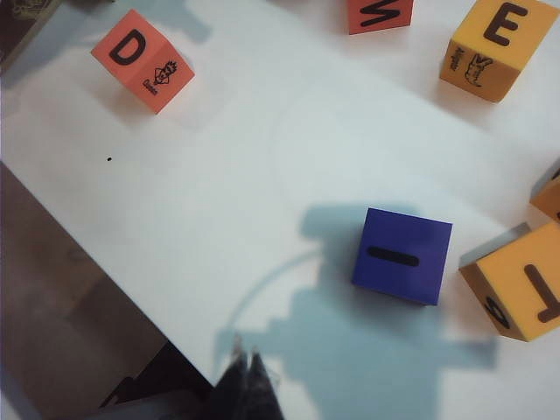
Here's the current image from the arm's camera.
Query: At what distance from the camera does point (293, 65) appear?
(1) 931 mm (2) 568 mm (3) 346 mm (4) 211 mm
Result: 3
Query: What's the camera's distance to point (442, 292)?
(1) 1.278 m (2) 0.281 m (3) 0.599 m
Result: 2
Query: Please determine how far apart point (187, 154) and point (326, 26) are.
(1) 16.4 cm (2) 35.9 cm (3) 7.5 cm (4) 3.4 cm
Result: 1
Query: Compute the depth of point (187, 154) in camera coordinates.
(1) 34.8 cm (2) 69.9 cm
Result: 1
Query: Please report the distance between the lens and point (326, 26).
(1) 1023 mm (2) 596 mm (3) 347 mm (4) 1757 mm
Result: 3
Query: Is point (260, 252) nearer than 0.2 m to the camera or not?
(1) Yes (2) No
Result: 2
